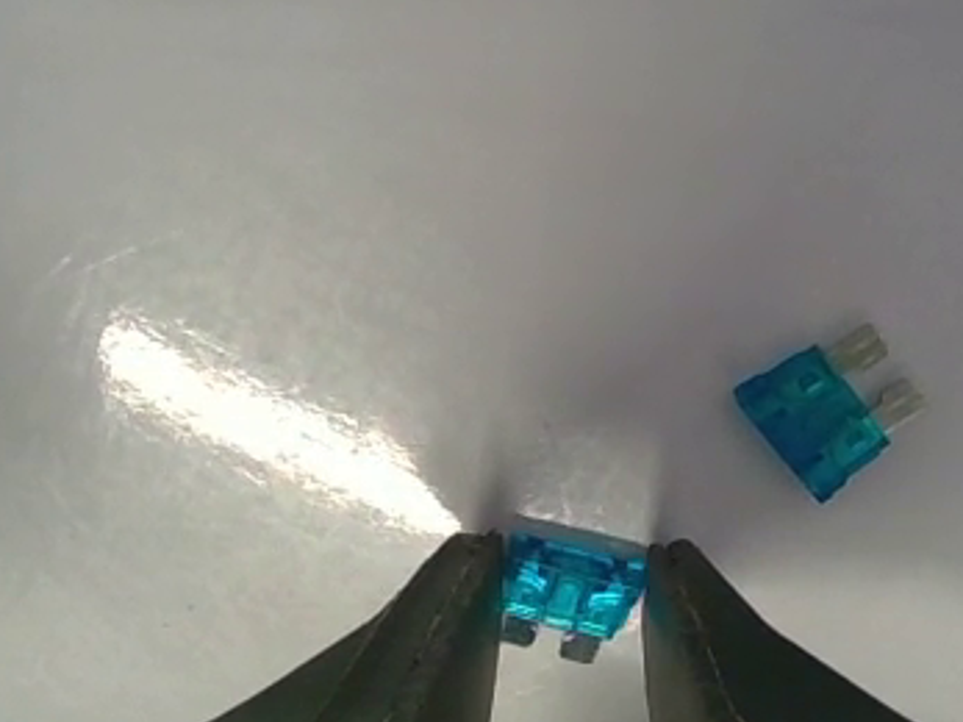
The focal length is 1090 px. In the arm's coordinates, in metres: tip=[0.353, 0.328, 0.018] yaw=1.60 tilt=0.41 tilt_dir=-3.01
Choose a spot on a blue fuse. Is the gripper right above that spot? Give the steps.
Blue fuse: pixel (800, 404)
Going straight down, the gripper lands at: (549, 558)
Gap right in the image ≈ 0.033 m
Gap up in the image ≈ 0.024 m
Image right, in the arm's axes = (cos(yaw), sin(yaw)) = (cos(1.60), sin(1.60)) = (-0.029, 1.000)
Image up, in the arm's axes = (-sin(yaw), cos(yaw)) = (-1.000, -0.029)
Move = gap right × image right + gap up × image up = 0.033 × (-0.029, 1.000) + 0.024 × (-1.000, -0.029) = (-0.025, 0.032) m
Target = tip + move = (0.353, 0.328) + (-0.025, 0.032) = (0.328, 0.360) m
Distance to move = √((-0.025)² + 0.032²) = 0.041 m
Lined up (within 0.02 m)? 0.041 ≥ 0.02, so no
